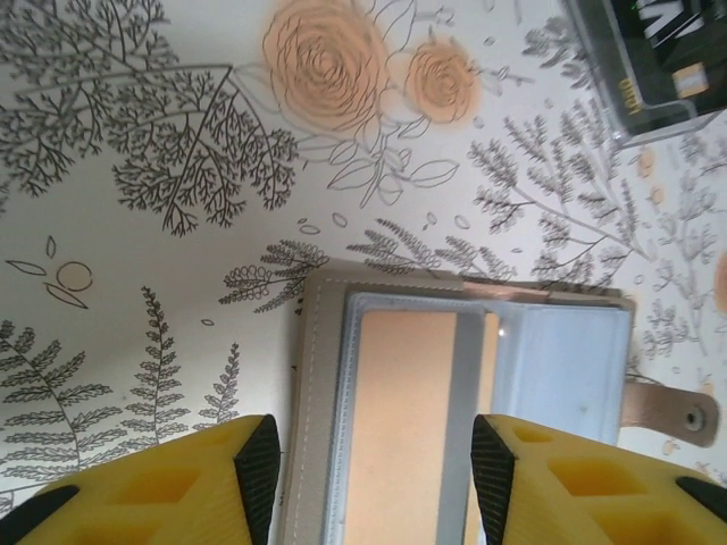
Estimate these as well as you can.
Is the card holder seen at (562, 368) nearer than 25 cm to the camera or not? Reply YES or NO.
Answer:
YES
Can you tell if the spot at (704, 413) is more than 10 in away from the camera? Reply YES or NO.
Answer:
NO
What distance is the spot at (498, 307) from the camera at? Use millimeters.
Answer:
163 mm
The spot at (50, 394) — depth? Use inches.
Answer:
4.2 in
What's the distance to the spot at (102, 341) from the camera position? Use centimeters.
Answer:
11.1 cm
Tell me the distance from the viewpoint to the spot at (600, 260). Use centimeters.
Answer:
19.7 cm
